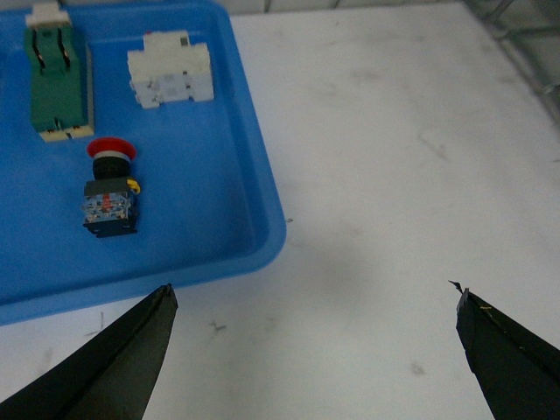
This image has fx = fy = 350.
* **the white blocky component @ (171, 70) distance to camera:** 12.7 in
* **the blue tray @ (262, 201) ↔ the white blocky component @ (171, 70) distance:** 6.2 in
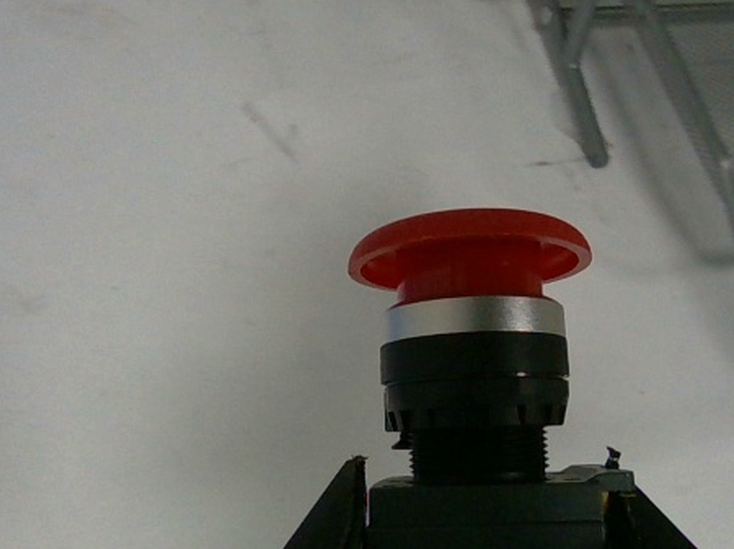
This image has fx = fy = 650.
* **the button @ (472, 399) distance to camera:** 3.3 in
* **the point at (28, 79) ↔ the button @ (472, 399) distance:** 11.9 in
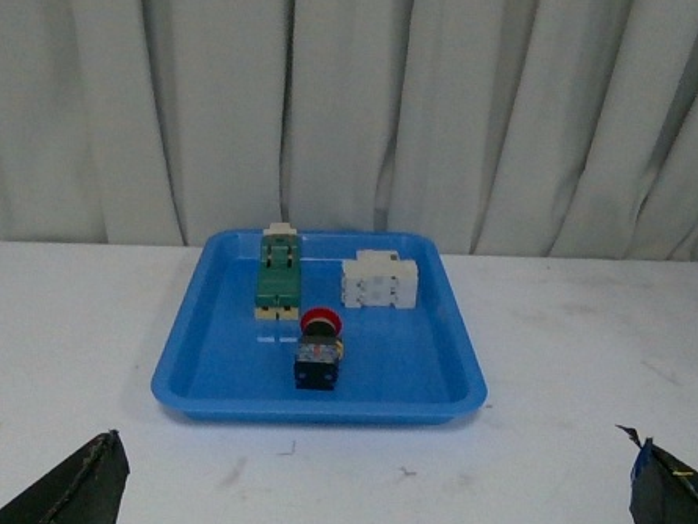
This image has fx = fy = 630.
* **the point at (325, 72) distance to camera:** 25.3 in
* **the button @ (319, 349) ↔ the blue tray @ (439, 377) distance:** 4.3 in
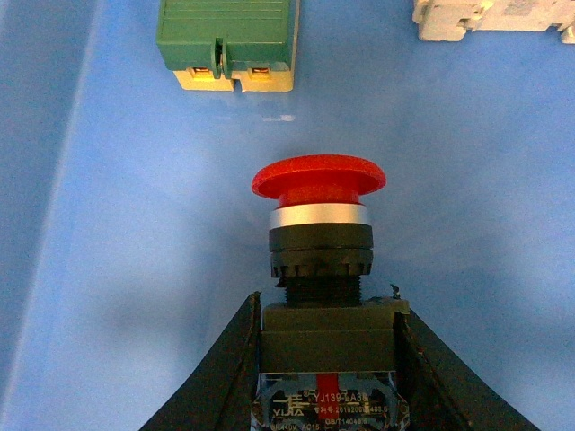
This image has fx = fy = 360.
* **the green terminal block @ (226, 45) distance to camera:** 4.2 in
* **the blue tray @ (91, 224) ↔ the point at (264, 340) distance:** 3.3 in
